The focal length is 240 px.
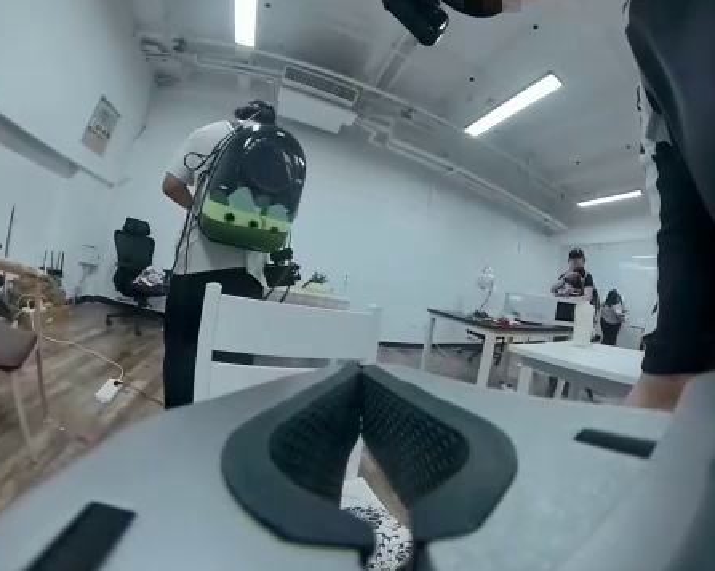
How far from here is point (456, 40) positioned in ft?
5.613

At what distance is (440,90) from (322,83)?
1686 millimetres

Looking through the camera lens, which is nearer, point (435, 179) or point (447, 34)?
point (447, 34)

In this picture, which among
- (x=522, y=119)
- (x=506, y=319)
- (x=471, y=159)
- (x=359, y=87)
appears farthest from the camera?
(x=471, y=159)

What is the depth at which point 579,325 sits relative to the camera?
2.746 feet

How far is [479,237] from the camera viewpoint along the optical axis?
403.6 cm

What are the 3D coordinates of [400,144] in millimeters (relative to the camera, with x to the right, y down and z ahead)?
(574, -1845, 2797)

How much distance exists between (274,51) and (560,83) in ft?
10.284

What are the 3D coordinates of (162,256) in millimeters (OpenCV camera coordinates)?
(-2365, -279, 2443)

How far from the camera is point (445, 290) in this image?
3848mm

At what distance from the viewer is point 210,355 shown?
390 millimetres

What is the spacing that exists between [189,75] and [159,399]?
3.683m

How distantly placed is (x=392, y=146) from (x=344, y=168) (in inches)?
29.22

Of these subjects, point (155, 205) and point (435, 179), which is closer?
point (155, 205)

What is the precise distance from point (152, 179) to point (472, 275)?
198.80 inches

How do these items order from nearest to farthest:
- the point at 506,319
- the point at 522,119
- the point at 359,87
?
the point at 506,319
the point at 359,87
the point at 522,119

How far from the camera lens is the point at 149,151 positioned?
7.114ft

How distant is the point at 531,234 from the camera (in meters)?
4.627

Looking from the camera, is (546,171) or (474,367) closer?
(474,367)

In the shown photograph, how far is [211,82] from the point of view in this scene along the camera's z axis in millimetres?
2271

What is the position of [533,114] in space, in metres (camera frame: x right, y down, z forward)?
(2.639, -2.448, 2.516)

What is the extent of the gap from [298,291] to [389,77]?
9.432 feet

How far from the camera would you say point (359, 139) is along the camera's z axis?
10.257 ft
